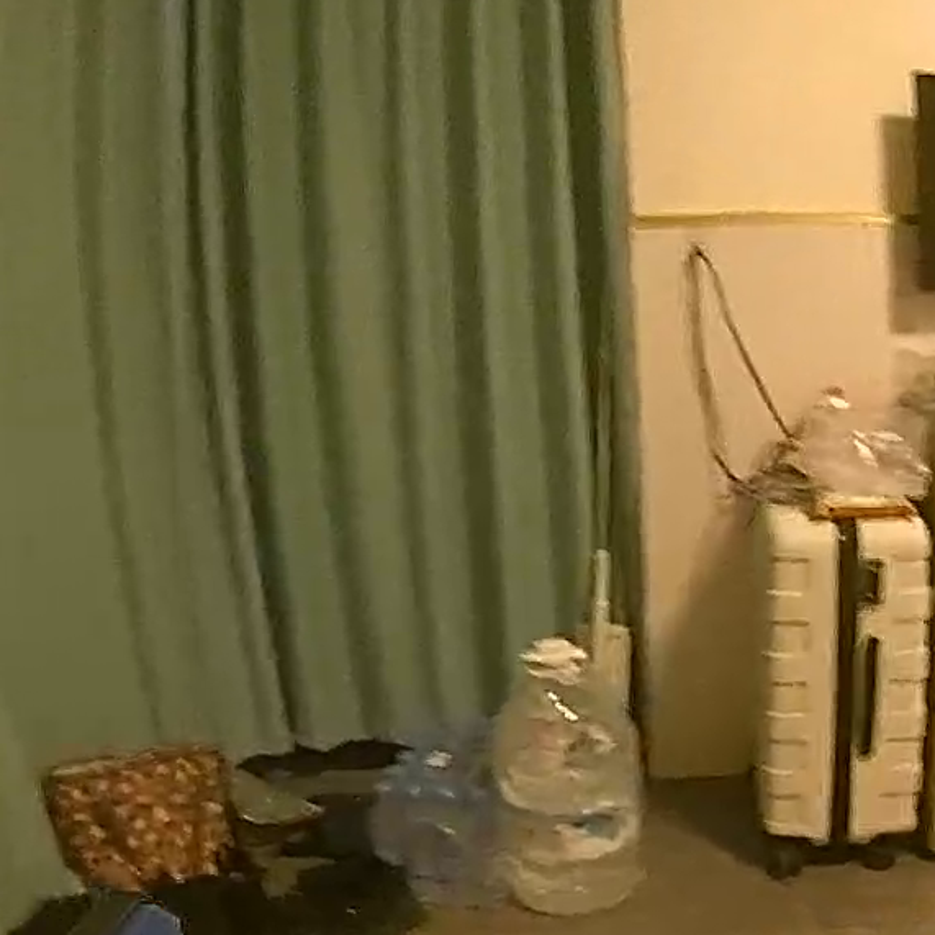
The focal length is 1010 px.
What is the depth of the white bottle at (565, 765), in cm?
172.1
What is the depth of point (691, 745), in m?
2.16
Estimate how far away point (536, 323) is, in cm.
199.7
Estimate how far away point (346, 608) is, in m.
2.22
